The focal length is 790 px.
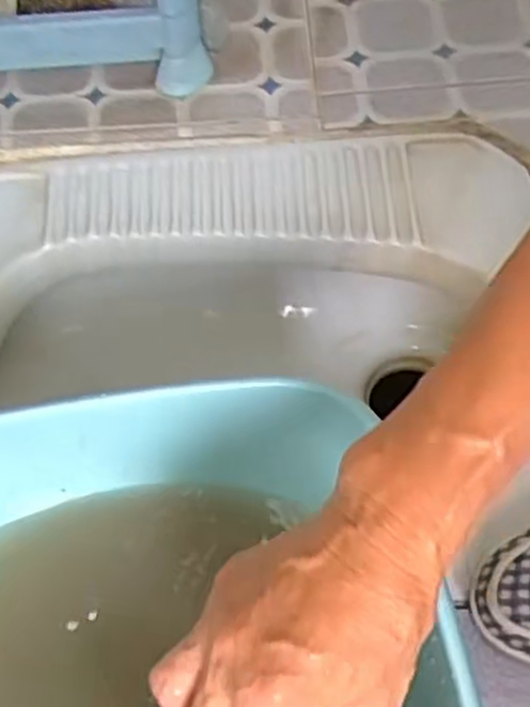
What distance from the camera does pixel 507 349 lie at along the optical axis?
30.8cm

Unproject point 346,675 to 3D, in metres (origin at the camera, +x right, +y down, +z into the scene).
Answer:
(0.029, 0.115, 0.286)

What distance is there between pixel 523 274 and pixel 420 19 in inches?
18.91

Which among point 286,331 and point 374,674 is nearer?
point 374,674

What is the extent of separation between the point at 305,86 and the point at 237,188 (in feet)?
0.403

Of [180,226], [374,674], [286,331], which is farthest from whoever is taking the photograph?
[286,331]

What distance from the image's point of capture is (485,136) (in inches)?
26.02

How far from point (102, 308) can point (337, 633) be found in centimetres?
40.6

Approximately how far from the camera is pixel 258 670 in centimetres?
28.7

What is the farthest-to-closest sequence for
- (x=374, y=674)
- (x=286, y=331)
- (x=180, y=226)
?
(x=286, y=331) → (x=180, y=226) → (x=374, y=674)

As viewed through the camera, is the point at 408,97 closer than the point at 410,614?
No

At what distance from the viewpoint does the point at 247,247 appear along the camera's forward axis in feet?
2.076

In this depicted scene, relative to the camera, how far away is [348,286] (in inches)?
26.65

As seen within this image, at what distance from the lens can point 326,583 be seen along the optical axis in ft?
0.975

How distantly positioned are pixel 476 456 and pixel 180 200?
0.402 m

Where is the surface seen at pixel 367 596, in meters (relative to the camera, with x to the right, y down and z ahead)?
(0.037, 0.089, 0.293)

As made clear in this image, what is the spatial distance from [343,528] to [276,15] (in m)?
0.568

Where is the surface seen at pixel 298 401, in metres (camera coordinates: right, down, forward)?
(0.017, 0.025, 0.419)

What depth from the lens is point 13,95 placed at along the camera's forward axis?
684 mm

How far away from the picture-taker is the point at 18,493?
45.8 cm

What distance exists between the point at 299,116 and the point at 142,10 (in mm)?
152

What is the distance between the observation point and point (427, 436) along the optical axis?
0.304m
